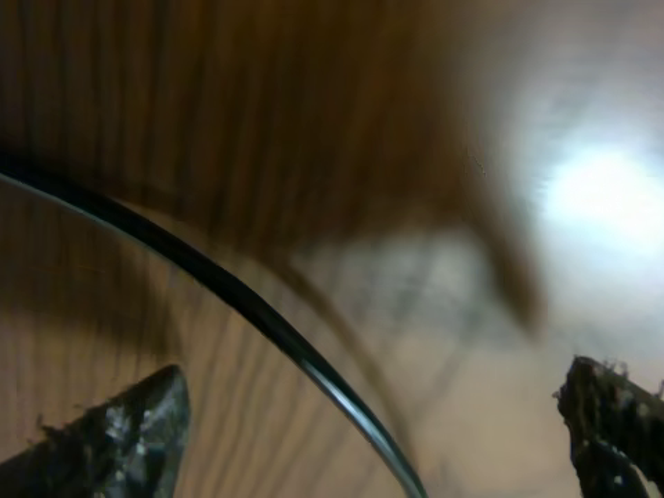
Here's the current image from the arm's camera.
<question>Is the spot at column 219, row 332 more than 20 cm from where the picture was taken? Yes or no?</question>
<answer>no</answer>
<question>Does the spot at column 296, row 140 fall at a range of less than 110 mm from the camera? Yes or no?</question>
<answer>yes</answer>
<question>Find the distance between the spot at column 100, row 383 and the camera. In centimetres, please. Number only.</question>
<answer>11.3</answer>
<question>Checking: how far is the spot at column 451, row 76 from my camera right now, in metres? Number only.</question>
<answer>0.072</answer>
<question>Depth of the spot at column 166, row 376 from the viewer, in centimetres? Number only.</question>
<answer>9.8</answer>
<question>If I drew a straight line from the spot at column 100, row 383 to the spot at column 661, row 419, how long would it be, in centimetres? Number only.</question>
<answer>11.8</answer>
